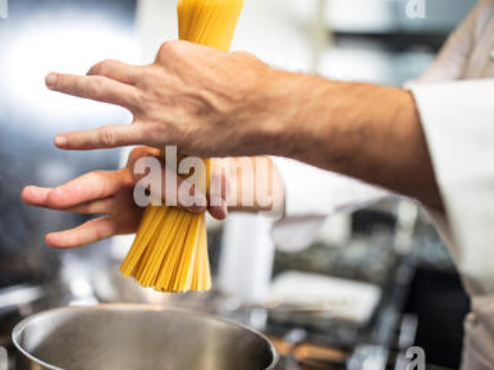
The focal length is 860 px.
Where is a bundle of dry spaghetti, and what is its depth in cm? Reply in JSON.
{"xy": [167, 224], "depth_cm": 77.1}
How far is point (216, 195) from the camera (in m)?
0.784
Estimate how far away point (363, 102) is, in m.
0.695
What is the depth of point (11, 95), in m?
1.142
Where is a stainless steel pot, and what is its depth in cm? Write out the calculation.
Location: (138, 354)
Edges: (16, 345), (277, 356)
Span in pixels = sqrt((277 - 16)^2 + (356 - 345)^2) = 261 px
Physical span: about 23.3 cm
Depth = focal length * physical span / span in pixels = 860 * 23.3 / 261 = 76.8 cm
